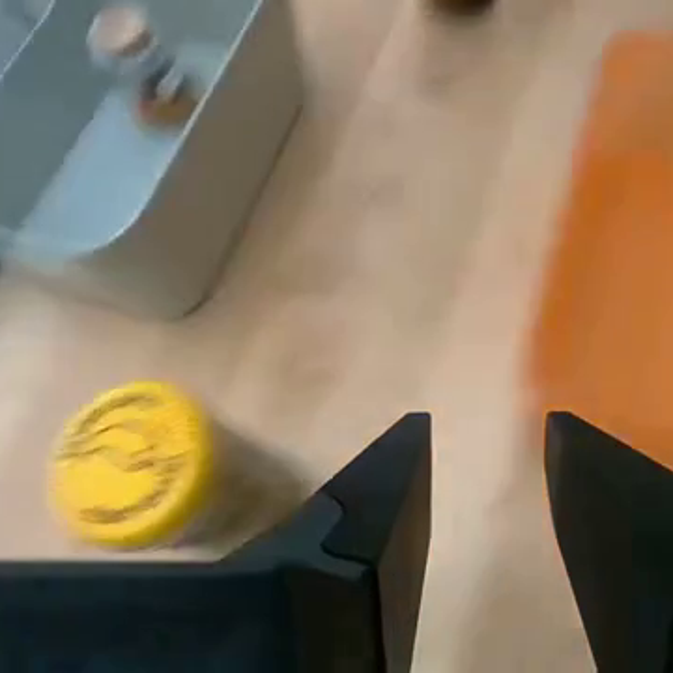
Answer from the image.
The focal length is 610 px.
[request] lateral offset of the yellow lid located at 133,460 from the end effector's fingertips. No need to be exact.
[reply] The lateral offset of the yellow lid located at 133,460 from the gripper fingertips is 9 centimetres left.
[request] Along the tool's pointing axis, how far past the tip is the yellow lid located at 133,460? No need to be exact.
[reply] Moving straight along its axis, the tool tip reaches the level of the yellow lid located at 133,460 after 5 centimetres.
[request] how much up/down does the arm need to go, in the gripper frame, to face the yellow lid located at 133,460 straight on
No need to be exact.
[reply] Relative to where the jaws point in the wrist view, the yellow lid located at 133,460 is 4 centimetres down.
